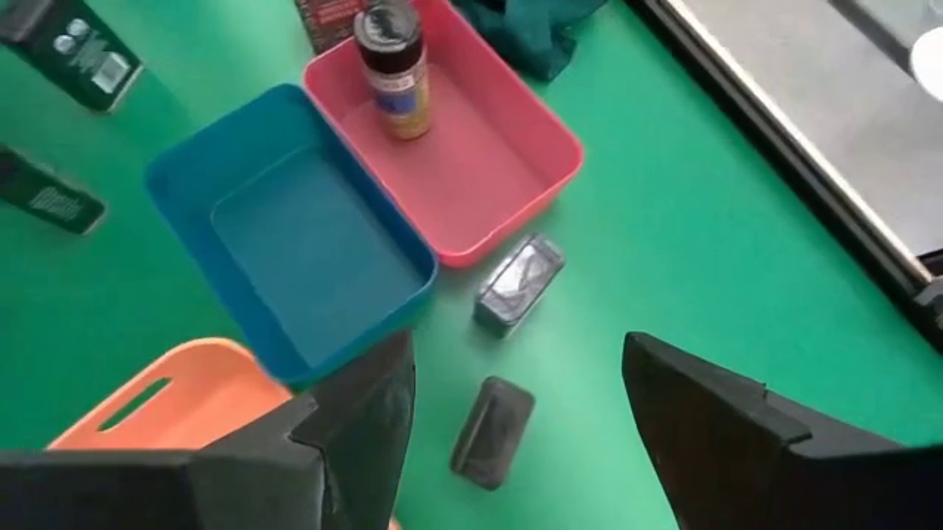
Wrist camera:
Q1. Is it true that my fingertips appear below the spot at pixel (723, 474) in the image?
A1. No.

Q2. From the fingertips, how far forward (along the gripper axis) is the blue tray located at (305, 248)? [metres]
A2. Moving straight along its axis, the tool tip reaches the level of the blue tray located at (305, 248) after 0.260 m.

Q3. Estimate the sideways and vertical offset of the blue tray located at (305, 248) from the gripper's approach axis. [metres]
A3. The sideways and vertical offset from the gripper's axis to the blue tray located at (305, 248) is 0.145 m to the left and 0.061 m down.

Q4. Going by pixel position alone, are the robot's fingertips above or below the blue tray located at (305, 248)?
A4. In the photo, the robot's fingertips are below the blue tray located at (305, 248).

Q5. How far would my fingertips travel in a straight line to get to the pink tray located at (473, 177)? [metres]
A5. The Euclidean distance from the gripper fingertips to the pink tray located at (473, 177) is 0.301 m.

